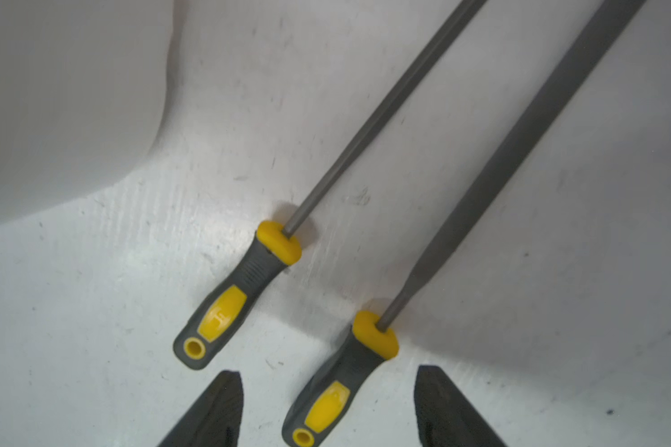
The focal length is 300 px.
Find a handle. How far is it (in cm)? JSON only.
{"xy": [273, 252], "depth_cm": 9.7}
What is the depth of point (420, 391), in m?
0.087
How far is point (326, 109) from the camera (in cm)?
9.1
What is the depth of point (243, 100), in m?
0.096
